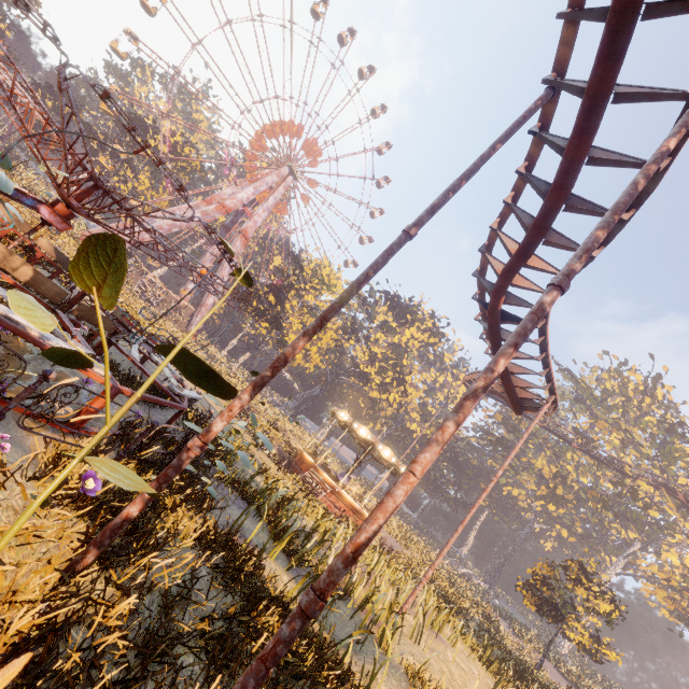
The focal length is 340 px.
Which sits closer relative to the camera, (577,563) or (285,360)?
(285,360)

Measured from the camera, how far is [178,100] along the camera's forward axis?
76500mm

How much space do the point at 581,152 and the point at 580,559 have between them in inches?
1074

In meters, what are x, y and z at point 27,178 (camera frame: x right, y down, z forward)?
(-41.47, -21.76, 45.06)

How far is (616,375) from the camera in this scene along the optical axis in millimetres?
53344

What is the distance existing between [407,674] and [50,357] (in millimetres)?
10077

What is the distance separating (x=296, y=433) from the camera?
44.4 metres

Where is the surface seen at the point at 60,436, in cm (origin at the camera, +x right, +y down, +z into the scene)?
(-450, 146, 547)

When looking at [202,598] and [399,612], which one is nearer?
[202,598]

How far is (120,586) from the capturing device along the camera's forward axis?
3754 mm

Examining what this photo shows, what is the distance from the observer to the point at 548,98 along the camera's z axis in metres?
5.93

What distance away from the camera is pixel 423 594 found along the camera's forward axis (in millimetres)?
13211

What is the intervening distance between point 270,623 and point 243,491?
4.69 meters

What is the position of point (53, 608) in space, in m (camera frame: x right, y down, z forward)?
(-2.47, 2.25, 2.93)

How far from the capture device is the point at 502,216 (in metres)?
8.62

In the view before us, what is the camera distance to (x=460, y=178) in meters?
5.28

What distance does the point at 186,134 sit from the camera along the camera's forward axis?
255ft

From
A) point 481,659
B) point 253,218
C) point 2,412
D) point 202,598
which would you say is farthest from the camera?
point 253,218

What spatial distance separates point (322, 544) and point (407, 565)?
1495 centimetres

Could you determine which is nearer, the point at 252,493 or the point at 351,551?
the point at 351,551

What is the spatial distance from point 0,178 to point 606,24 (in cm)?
970

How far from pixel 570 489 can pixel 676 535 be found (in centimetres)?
1084

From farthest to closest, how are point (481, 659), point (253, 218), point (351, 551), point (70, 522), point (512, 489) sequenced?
point (512, 489)
point (253, 218)
point (481, 659)
point (70, 522)
point (351, 551)
